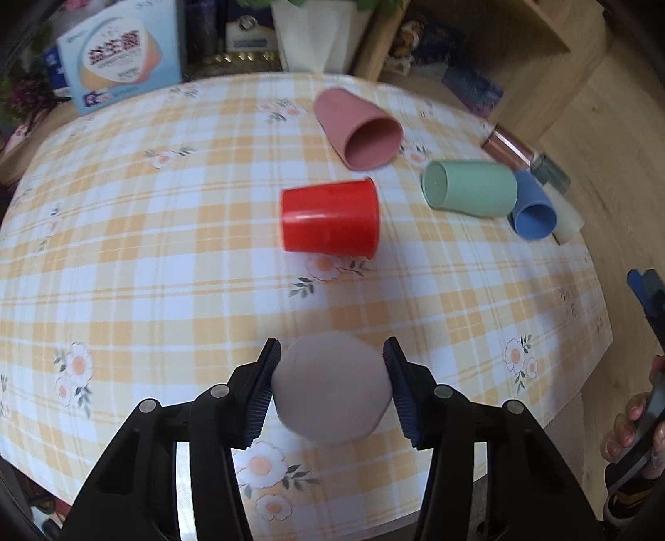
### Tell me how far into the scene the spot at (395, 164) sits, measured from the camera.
28.2cm

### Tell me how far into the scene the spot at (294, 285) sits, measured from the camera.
19.6cm

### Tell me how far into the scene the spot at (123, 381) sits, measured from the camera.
13.4cm

